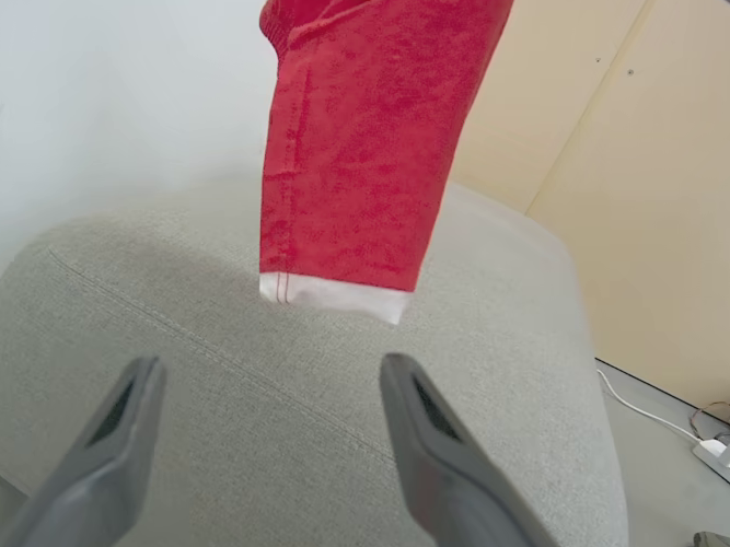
Could you estimate how much farther point (493, 1) is from the camera than point (493, 538)? (Unit: mm) Return JSON.
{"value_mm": 209}

Work out how far point (377, 217) is from the camera's viewpoint. (Unit: mm) Return JSON.
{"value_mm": 292}

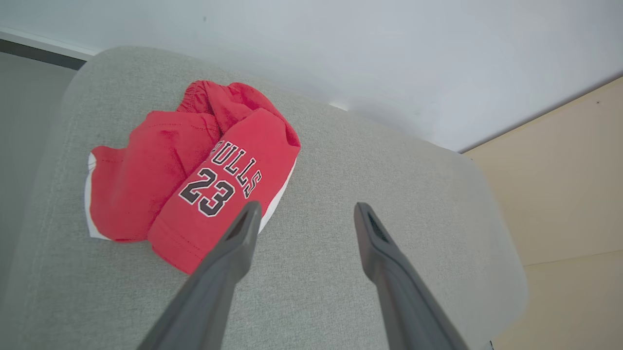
Could you estimate how much farther point (498, 131) is from the camera than point (508, 70)? (Unit: mm) Return JSON.
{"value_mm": 219}

Work out how far point (61, 322) is from the camera's viewpoint. (Unit: mm) Return JSON.
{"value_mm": 183}

